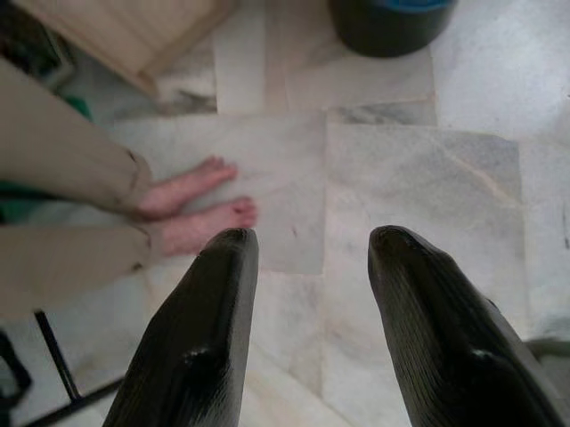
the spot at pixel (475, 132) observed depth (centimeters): 63.5
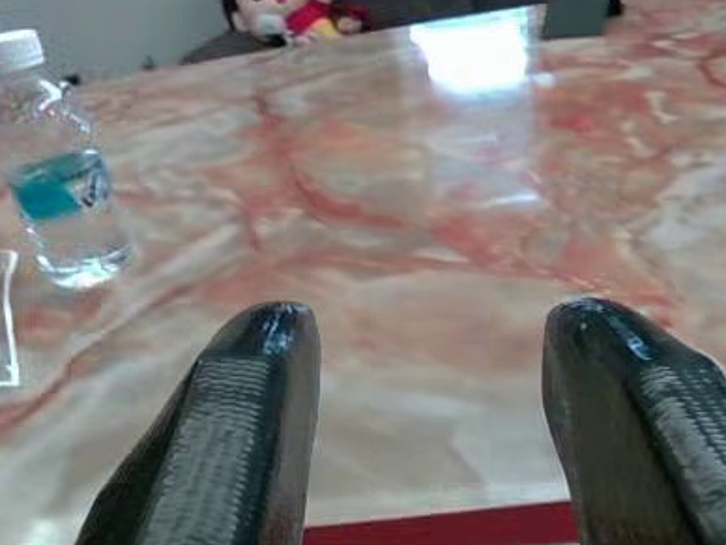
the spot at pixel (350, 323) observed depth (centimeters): 34.7
